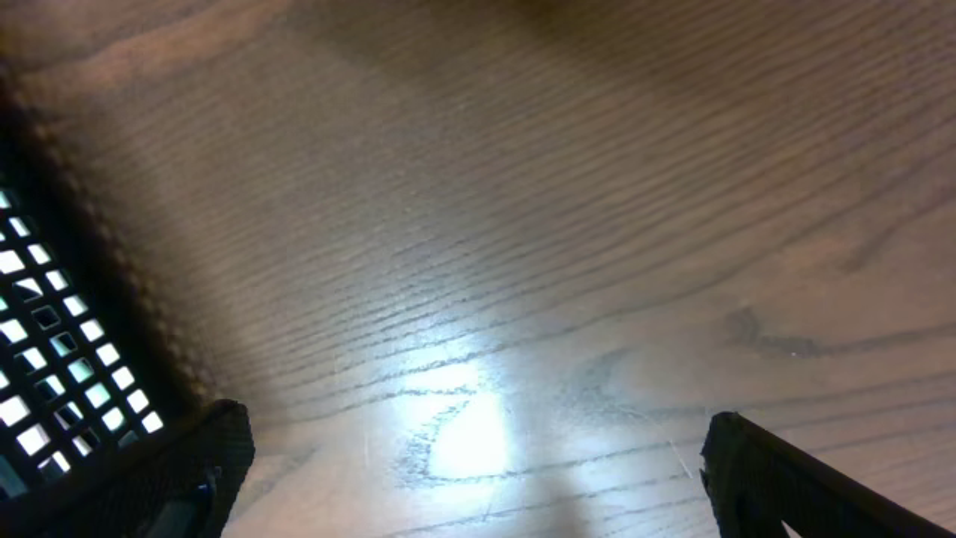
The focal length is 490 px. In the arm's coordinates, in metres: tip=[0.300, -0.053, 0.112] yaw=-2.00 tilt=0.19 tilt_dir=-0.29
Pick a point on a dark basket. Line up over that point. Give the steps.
Dark basket: pixel (44, 329)
Spot straight below the gripper: (482, 278)
Error right in the picture ≈ -0.169 m
Error up in the picture ≈ -0.013 m
Picture right, in the arm's axes = (cos(yaw), sin(yaw)) = (cos(-2.00), sin(-2.00)) = (-0.416, -0.909)
Picture up, in the arm's axes = (-sin(yaw), cos(yaw)) = (0.909, -0.416)
Move = error right · picture right + error up · picture up = -0.169 · (-0.416, -0.909) + (-0.013) · (0.909, -0.416) = (0.058, 0.159) m
Goal = tip + move = (0.300, -0.053) + (0.058, 0.159) = (0.358, 0.106) m
Distance to move = √(0.058² + 0.159²) = 0.169 m
Lined up before the move (within 0.02 m)? 0.169 ≥ 0.02, so no
